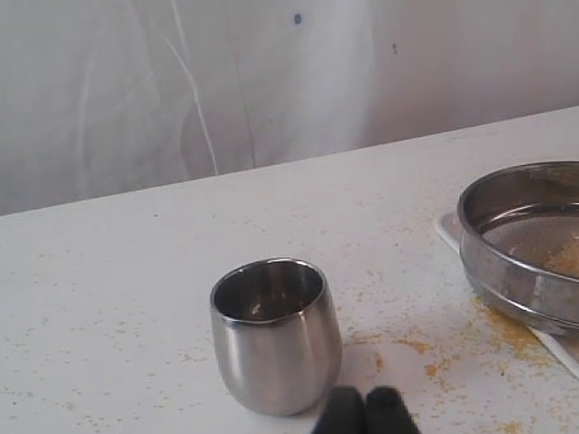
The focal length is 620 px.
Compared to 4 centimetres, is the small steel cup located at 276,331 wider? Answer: Yes
